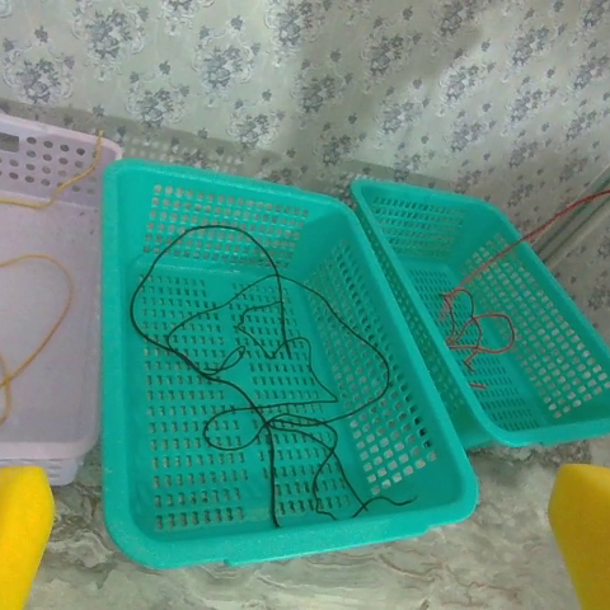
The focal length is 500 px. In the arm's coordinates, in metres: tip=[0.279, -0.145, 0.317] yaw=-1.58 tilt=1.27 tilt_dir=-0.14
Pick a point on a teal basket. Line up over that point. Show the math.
Teal basket: at (188, 502)
Spot straight below the gripper: below the image
Offset right in the image ≈ 0.033 m
Offset up in the image ≈ 0.124 m
Image right, in the arm's axes = (cos(yaw), sin(yaw)) = (cos(-1.58), sin(-1.58)) = (-0.009, -1.000)
Image up, in the arm's axes = (-sin(yaw), cos(yaw)) = (1.000, -0.009)
Move = offset right × image right + offset up × image up = 0.033 × (-0.009, -1.000) + 0.124 × (1.000, -0.009) = (0.124, -0.034) m
Target = tip + move = (0.279, -0.145) + (0.124, -0.034) = (0.403, -0.179) m
Distance to move = √(0.124² + (-0.034)²) = 0.129 m
Lined up before moving (within 0.02 m)? 0.129 ≥ 0.02, so no
